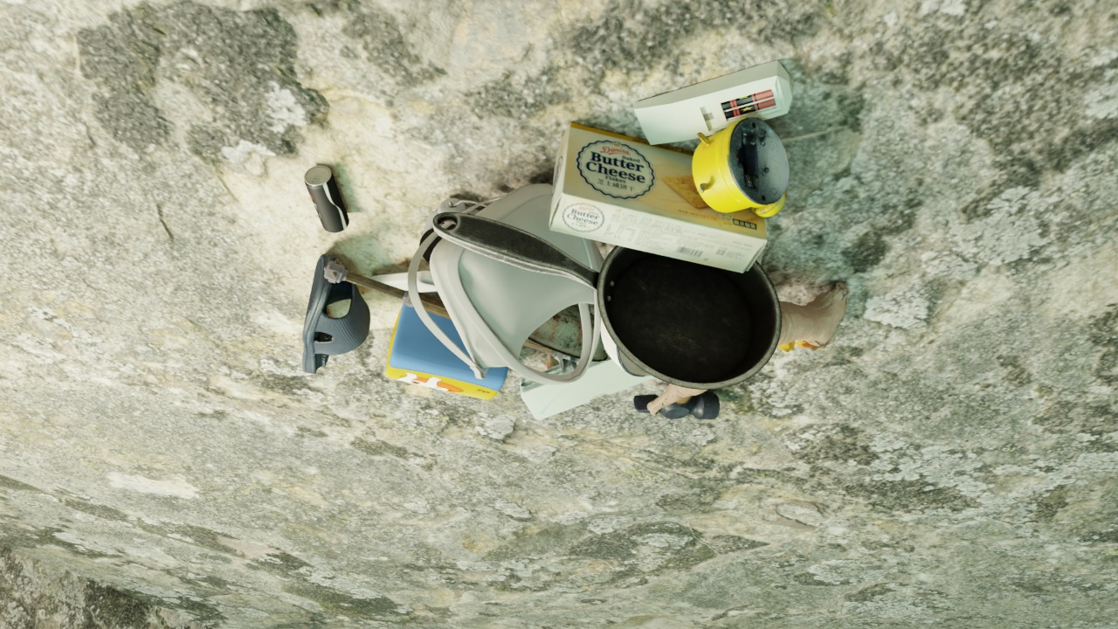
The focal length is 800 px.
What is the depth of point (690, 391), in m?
1.065
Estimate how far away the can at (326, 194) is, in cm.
90.2
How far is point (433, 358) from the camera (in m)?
1.071
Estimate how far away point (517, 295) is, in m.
0.827
